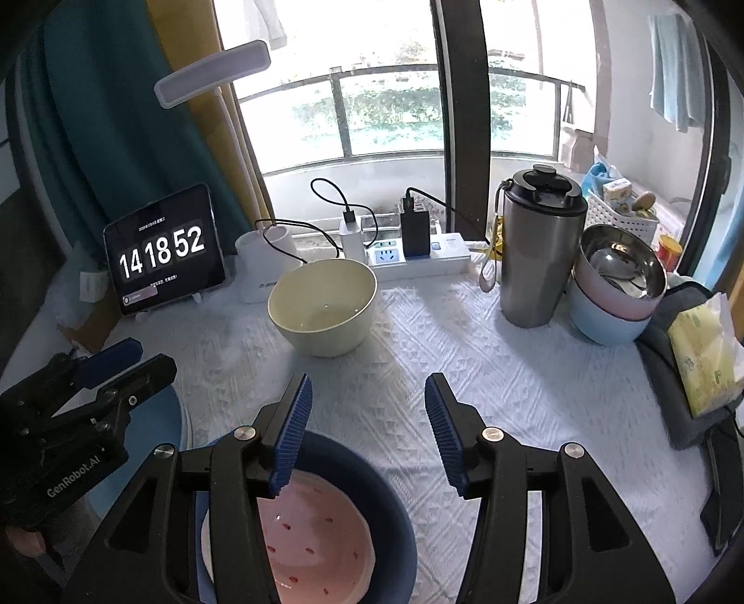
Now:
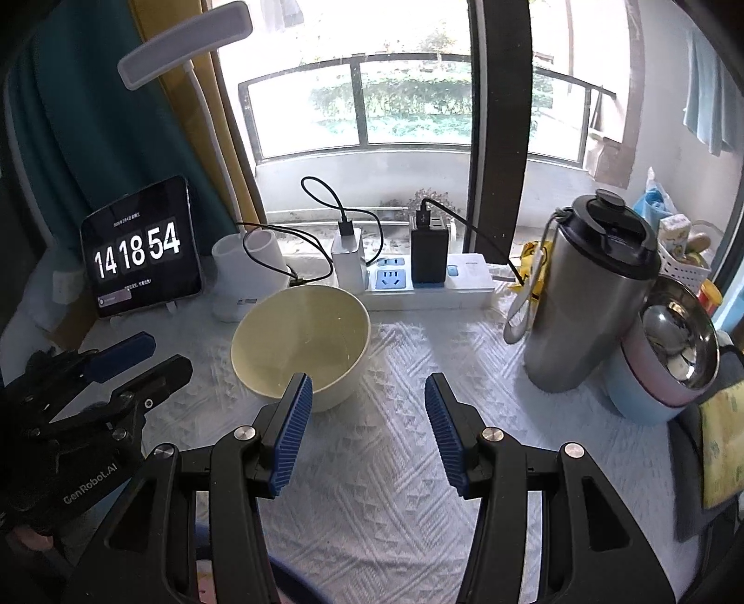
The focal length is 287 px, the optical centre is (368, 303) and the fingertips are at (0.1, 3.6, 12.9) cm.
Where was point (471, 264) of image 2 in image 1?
[450, 240]
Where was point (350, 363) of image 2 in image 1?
[360, 315]
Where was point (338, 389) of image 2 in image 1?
[352, 338]
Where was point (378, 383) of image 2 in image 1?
[385, 331]
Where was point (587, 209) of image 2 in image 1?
[523, 178]
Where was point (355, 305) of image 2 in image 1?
[362, 269]
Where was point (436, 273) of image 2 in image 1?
[423, 247]
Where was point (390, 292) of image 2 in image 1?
[388, 265]
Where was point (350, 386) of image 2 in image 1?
[362, 334]
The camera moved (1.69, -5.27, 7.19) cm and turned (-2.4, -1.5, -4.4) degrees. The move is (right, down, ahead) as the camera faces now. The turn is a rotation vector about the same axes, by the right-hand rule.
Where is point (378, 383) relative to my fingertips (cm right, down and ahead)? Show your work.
In image 1: (385, 331)
Lens distortion: small
Corrected for the turn = (385, 331) rotated by (2.4, 1.5, 4.4) degrees = (391, 320)
Shift in y = 320 - 383 = -63 px
Pixels from centre = 320 - 303 = 17 px
Depth = (focal length * move down - pixels from centre * move ahead) / shift = (287 * (-5.27) - 17 * 7.19) / (-63) = (-1512.49 - 122.23) / (-63) = -1634.72 / (-63) = 25.9 cm
Right of the camera ~ 1.0 cm
Down from the camera ~ 7.4 cm
Offset = (right, down, depth) - fingertips = (1.0, 7.4, 25.9) - (0.1, 3.6, 12.9) = (0.9, 3.8, 13.0) cm
Is that point where the fingertips would close? no
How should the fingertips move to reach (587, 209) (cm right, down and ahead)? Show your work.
In image 1: (523, 178)
Lens distortion: too large to triangulate
Estimated depth ~ 14.1 cm
Right of the camera ~ 14.4 cm
Down from the camera ~ -6.2 cm
Offset = (right, down, depth) - fingertips = (14.4, -6.2, 14.1) - (0.1, 3.6, 12.9) = (14.3, -9.8, 1.2) cm
Is that point where the fingertips would close? no
